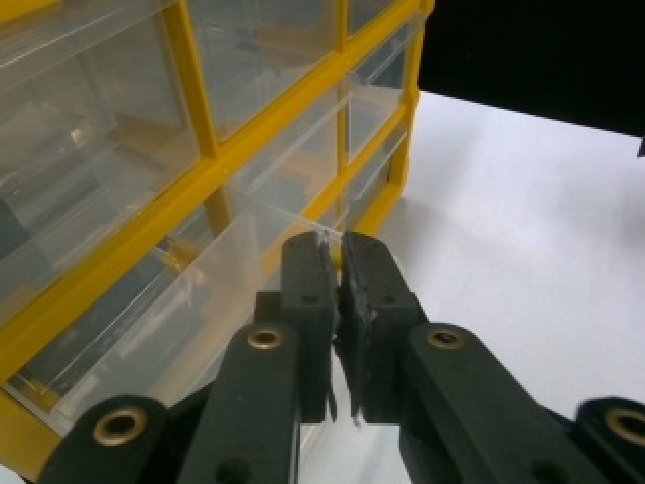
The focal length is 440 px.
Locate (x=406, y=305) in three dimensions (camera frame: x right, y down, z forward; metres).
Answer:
(0.015, 0.011, 0.080)

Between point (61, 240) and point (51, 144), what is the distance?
3.4 cm

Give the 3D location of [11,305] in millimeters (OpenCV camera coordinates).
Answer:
(-101, 21, 133)

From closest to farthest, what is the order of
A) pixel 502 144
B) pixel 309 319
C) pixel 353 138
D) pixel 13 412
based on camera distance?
pixel 309 319 < pixel 13 412 < pixel 353 138 < pixel 502 144

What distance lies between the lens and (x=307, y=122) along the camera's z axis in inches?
9.68

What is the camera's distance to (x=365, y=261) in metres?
0.096

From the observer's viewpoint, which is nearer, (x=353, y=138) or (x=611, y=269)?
(x=353, y=138)

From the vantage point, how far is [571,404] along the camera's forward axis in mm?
340

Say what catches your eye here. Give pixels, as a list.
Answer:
- clear plastic drawer (194, 293)

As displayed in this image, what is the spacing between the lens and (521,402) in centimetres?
6.1

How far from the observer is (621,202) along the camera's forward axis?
19.06 inches

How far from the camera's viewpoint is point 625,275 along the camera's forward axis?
0.421 m

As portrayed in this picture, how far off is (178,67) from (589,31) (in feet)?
2.567

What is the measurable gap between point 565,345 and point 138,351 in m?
0.339

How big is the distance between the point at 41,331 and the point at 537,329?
0.369 meters

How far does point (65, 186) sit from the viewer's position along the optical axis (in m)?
0.136

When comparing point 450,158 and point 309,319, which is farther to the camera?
point 450,158

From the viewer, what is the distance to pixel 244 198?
0.207 meters
